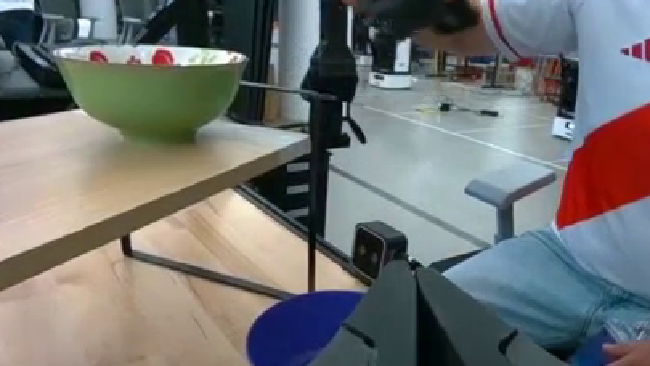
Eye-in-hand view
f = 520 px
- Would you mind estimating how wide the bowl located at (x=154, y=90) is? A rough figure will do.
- It measures about 104 mm.
